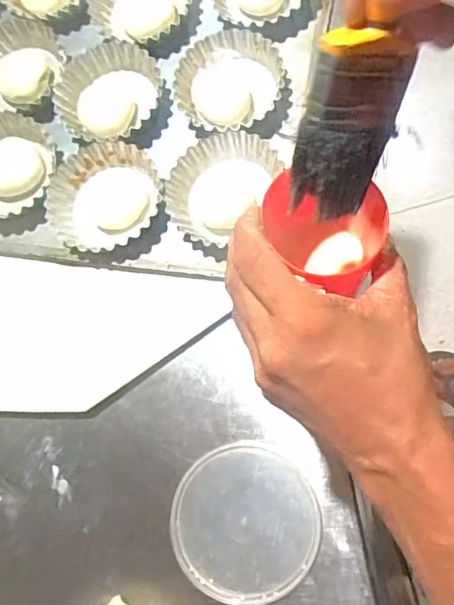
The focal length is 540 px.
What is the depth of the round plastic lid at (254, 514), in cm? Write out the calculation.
Edge pixels: (245, 441), (245, 604)
Actual span ≈ 13.1 cm
Span in the image = 604 - 441 = 163 px
Depth = focal length · actual span / span in the image = 540 · 13.1 / 163 = 43.4 cm
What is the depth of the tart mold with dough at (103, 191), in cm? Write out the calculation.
Edge pixels: (46, 197), (161, 197)
Actual span ≈ 10.1 cm
Span in the image = 161 - 46 = 115 px
Depth = focal length · actual span / span in the image = 540 · 10.1 / 115 = 47.4 cm
